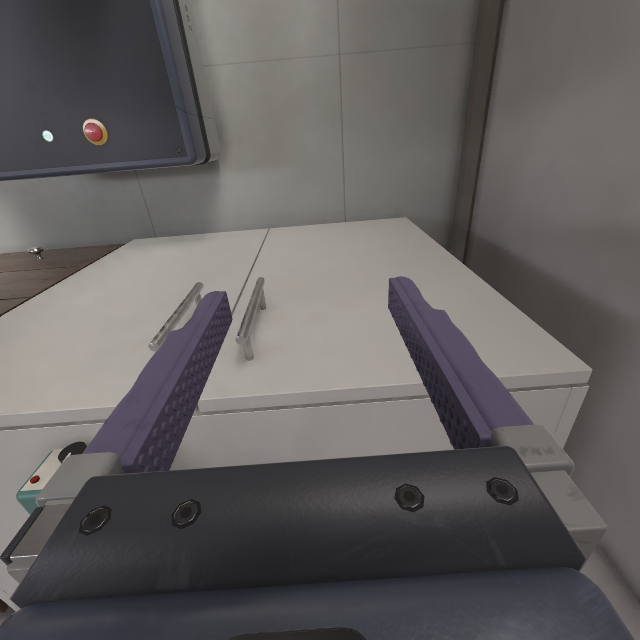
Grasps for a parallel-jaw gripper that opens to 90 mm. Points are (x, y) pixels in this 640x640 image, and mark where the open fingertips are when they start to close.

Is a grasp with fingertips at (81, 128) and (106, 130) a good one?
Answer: Yes

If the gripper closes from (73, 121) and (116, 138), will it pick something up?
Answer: Yes

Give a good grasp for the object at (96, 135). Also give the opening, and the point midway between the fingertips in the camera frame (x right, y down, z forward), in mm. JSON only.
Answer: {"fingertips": [[77, 127], [111, 137]], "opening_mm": 66, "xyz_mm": [-461, -385, 672]}

